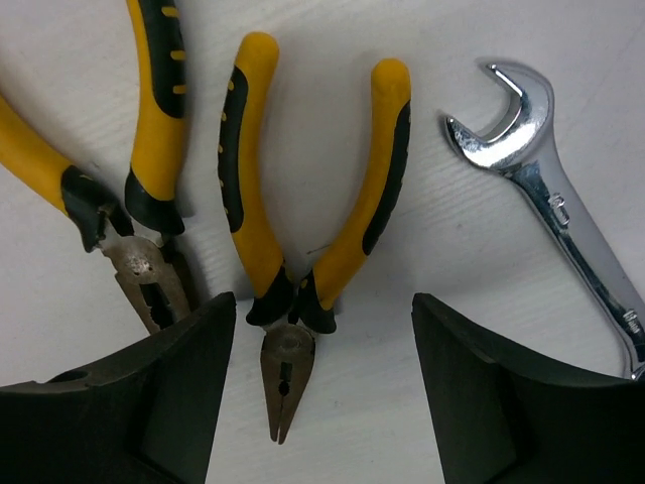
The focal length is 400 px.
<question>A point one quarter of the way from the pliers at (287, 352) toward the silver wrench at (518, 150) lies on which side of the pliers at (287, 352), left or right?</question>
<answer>Right.</answer>
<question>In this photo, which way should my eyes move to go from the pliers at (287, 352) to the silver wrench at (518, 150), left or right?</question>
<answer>Right.</answer>
